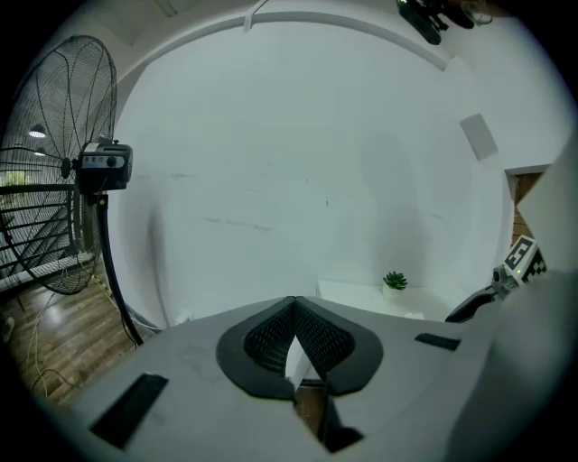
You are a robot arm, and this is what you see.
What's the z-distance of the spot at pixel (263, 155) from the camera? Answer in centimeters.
Around 39.3 centimeters.

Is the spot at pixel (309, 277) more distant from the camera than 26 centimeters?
Yes.

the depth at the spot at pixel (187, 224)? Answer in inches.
Estimated at 17.0 inches.

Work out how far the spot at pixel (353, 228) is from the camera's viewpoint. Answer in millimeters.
I'd estimate 408 millimeters.

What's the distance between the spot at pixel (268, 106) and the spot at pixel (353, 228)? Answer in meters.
Roughly 0.500 meters in a straight line.

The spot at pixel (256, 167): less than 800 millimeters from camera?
Yes.

